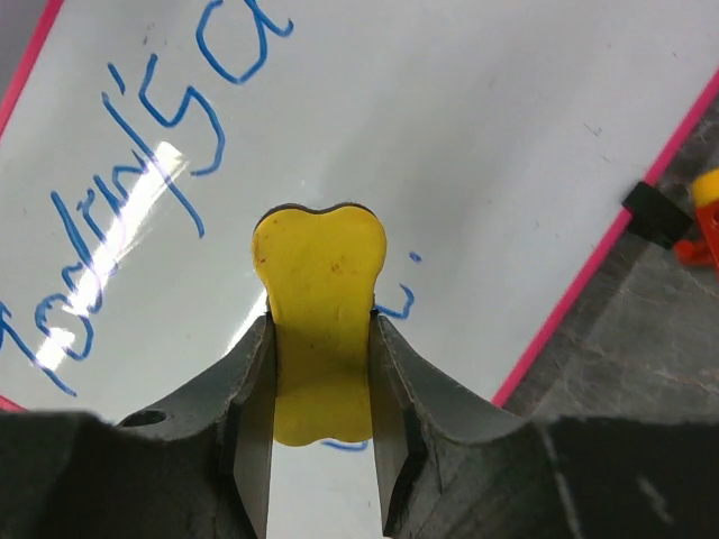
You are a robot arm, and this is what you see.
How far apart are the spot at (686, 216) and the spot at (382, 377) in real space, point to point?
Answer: Estimated: 188 millimeters.
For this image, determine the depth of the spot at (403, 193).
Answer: It's roughly 225 millimeters from the lens.
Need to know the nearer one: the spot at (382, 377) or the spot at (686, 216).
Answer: Pretty sure it's the spot at (382, 377).
